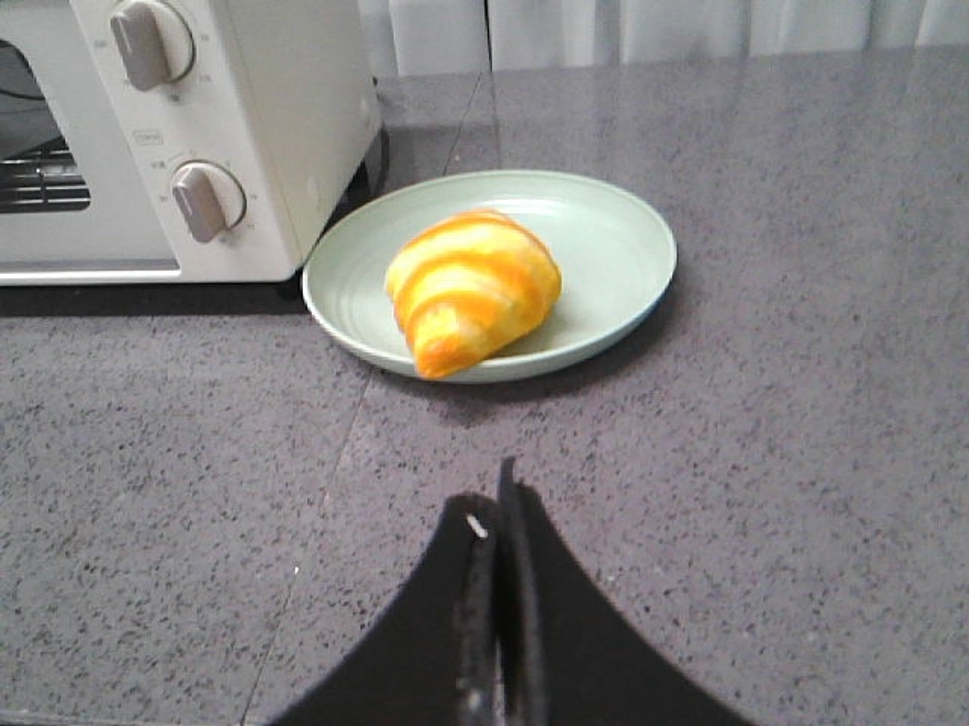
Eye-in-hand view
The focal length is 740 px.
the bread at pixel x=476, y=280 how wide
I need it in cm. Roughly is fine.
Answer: Roughly 8 centimeters
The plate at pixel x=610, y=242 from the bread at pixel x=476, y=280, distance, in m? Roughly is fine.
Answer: Roughly 0.13 meters
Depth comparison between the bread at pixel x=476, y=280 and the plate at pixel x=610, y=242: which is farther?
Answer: The plate
